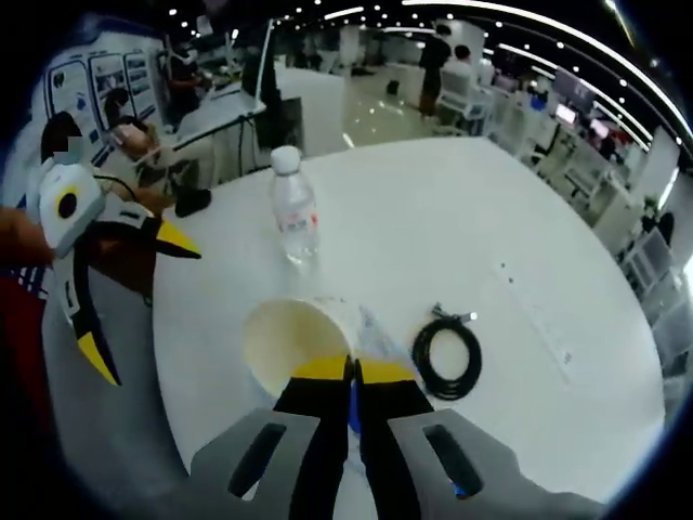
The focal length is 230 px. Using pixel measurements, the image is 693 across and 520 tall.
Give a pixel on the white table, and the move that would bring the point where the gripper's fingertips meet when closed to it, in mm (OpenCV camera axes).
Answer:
(433,250), offset (131, -63, 252)

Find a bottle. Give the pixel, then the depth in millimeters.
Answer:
[295, 218], 274 millimeters

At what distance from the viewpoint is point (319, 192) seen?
1.534 feet

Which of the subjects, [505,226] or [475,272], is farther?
[505,226]

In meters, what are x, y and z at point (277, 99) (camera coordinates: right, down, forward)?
(-0.246, -0.524, 0.613)

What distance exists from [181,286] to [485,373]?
1.616ft

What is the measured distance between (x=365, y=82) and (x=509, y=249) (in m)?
5.30

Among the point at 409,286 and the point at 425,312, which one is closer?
the point at 425,312

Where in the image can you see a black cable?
(446, 359)

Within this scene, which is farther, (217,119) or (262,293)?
(217,119)

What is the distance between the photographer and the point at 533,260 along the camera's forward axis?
1.229 ft

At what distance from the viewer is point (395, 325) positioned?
0.971ft

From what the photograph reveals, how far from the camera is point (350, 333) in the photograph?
0.401 feet

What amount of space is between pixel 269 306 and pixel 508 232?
49.9cm

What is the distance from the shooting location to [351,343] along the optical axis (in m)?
0.12

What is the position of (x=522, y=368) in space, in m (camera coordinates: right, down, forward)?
(0.259, 0.171, 0.244)

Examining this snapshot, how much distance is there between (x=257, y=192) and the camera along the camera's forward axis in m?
0.47

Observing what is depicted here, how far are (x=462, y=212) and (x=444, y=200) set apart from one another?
0.162 ft

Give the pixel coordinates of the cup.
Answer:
(295, 343)

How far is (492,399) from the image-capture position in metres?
0.22

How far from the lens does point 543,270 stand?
1.178 ft
